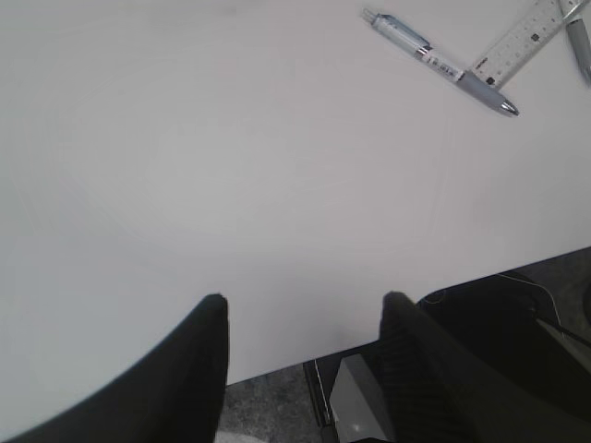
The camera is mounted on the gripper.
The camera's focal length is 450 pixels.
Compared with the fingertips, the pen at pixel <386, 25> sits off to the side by 7 cm to the right.
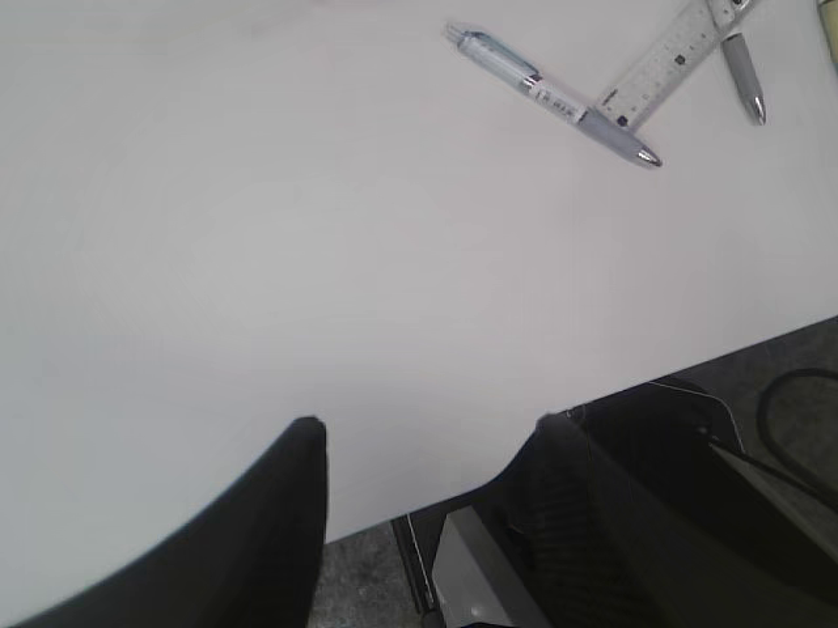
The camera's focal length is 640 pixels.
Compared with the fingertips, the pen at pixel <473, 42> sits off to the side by 3 cm to the right.
